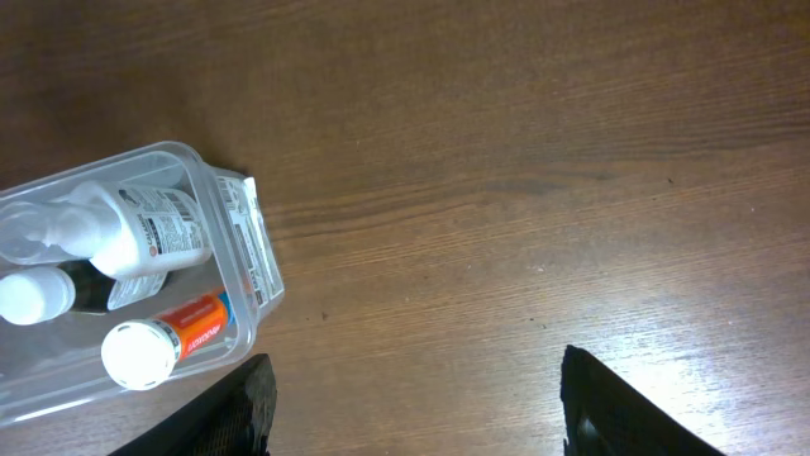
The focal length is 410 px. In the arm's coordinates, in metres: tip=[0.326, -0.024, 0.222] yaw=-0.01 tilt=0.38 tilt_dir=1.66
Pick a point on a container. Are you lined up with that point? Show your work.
Container: pixel (55, 379)
Where the gripper would land: (414, 255)
Error right in the image: about -0.309 m
Error up in the image: about -0.111 m
Image right, in the arm's axes = (cos(yaw), sin(yaw)) = (cos(-0.01), sin(-0.01)) = (1.000, -0.010)
Image up, in the arm's axes = (-sin(yaw), cos(yaw)) = (0.010, 1.000)
Move = error right * image right + error up * image up = -0.309 * (1.000, -0.010) + (-0.111) * (0.010, 1.000) = (-0.310, -0.108) m
New position = tip + move = (0.326, -0.024) + (-0.310, -0.108) = (0.016, -0.132) m
Length of the move = sqrt((-0.310)^2 + (-0.108)^2) = 0.328 m
Lined up (within 0.02 m)? 0.328 >= 0.02, so no
